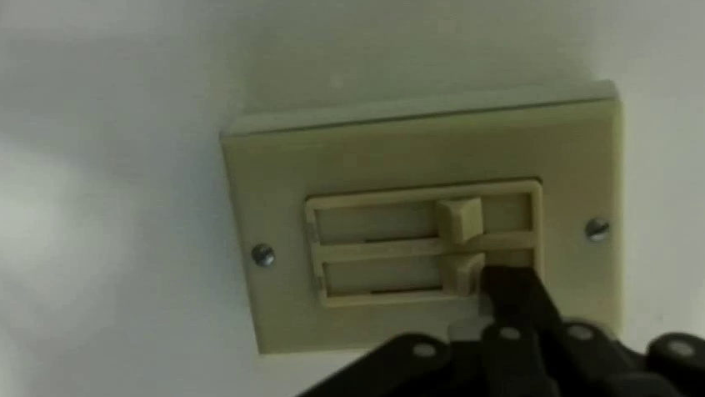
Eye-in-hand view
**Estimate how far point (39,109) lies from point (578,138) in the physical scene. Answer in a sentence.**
The distance is about 183 millimeters.

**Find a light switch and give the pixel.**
(422,225)

